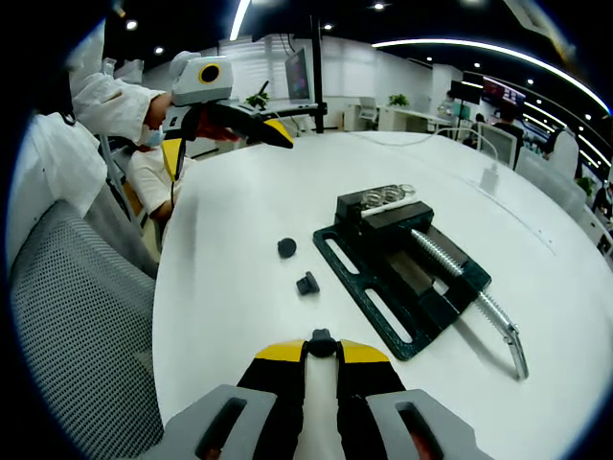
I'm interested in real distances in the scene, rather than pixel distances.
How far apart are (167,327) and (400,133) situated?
3.098ft

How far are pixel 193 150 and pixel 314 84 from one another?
4008 mm

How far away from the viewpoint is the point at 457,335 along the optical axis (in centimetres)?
12.1

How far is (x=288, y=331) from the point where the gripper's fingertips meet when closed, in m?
0.03

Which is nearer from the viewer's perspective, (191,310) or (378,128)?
(191,310)

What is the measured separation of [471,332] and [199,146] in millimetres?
4741

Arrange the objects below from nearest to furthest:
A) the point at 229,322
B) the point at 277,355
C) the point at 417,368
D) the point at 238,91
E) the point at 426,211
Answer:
1. the point at 277,355
2. the point at 417,368
3. the point at 229,322
4. the point at 426,211
5. the point at 238,91

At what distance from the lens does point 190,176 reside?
1.315ft

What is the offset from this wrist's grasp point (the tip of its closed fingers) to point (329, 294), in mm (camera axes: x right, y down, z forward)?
(7, -21, 35)

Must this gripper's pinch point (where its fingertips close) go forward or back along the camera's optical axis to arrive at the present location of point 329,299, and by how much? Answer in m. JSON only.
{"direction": "forward", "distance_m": 0.032}

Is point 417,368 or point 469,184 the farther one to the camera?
point 469,184

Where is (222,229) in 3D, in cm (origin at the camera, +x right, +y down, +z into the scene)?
(-11.6, -1.8, 23.2)

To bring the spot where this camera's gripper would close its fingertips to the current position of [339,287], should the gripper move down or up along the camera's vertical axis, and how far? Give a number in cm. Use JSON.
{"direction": "up", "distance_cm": 2.6}

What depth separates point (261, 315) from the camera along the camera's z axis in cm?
14.6

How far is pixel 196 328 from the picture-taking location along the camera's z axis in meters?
0.13

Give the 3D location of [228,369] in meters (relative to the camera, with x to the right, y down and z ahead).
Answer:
(-0.061, 0.086, 0.111)

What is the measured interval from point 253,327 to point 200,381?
61 millimetres

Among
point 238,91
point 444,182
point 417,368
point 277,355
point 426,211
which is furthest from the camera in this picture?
point 238,91

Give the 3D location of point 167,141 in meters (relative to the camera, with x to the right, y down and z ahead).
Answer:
(-0.153, -0.105, 0.146)

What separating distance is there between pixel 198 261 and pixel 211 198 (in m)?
0.15

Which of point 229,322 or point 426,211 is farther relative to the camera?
point 426,211

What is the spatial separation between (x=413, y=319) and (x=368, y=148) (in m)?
0.49

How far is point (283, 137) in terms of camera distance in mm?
214

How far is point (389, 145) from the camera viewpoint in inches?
21.18

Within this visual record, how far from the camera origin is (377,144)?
536 mm

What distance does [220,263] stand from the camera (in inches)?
7.44

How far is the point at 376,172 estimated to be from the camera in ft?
1.16
